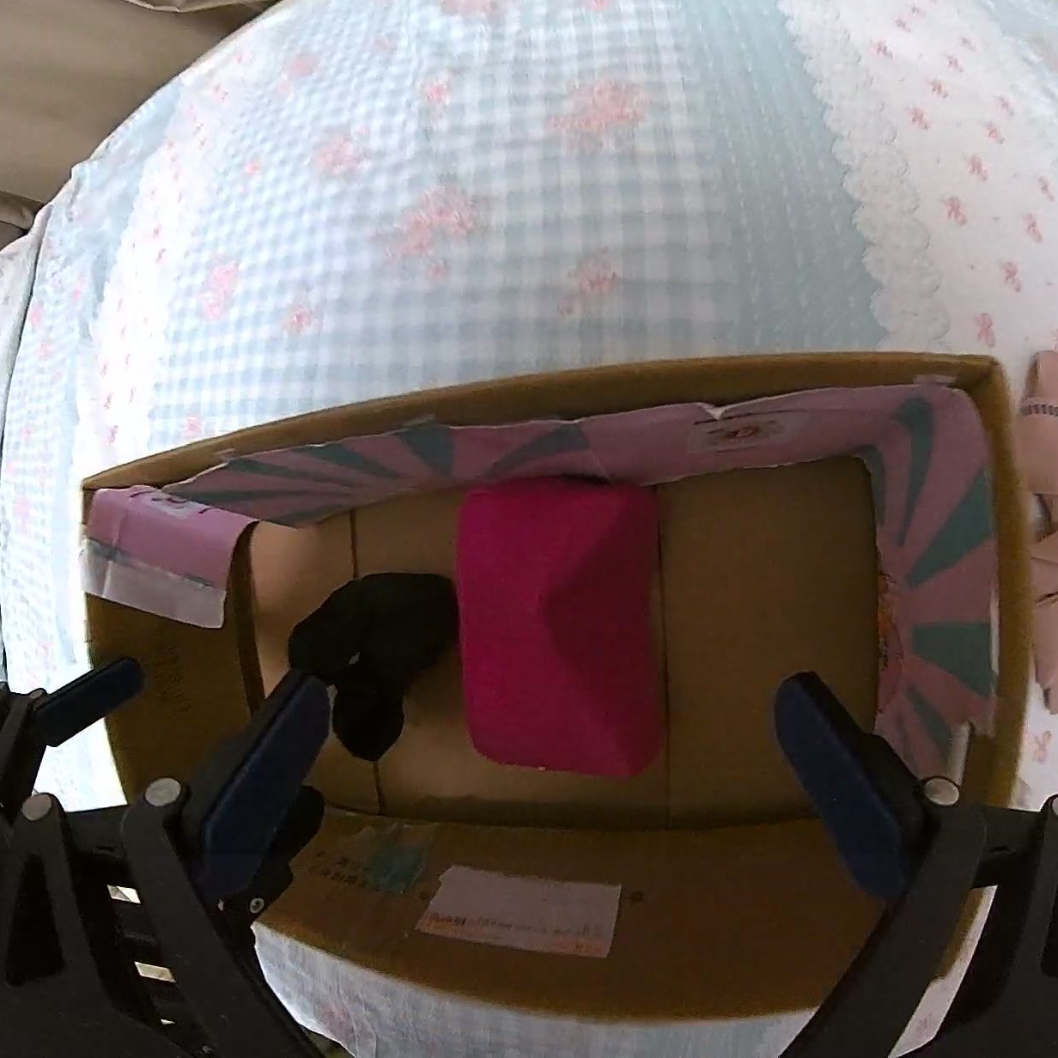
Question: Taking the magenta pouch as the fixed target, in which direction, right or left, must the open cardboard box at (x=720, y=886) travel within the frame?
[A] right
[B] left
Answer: B

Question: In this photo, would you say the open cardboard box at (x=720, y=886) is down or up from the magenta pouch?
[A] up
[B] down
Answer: B

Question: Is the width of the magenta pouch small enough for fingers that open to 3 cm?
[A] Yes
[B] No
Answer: B

